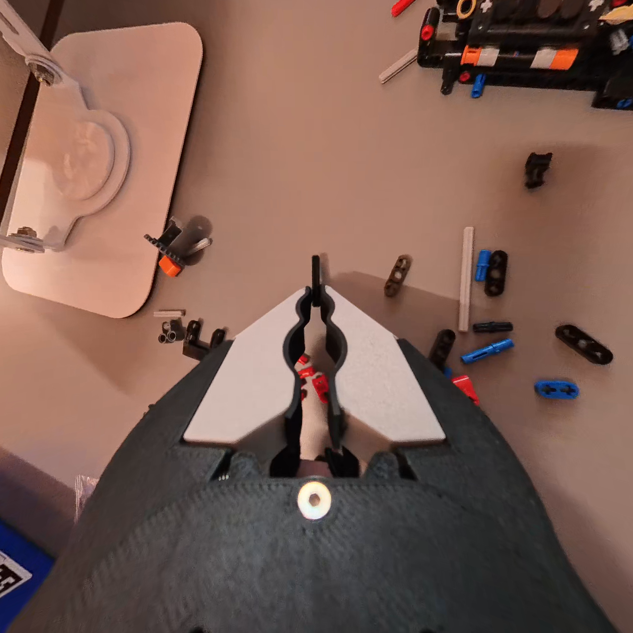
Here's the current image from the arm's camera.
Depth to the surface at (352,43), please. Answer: ~16.6 cm
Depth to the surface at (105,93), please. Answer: ~21.5 cm
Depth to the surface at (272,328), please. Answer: ~10.1 cm
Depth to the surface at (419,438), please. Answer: ~6.4 cm
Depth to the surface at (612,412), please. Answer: ~12.2 cm
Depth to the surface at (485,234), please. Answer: ~14.1 cm
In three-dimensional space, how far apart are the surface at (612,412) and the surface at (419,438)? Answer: ~12.7 cm
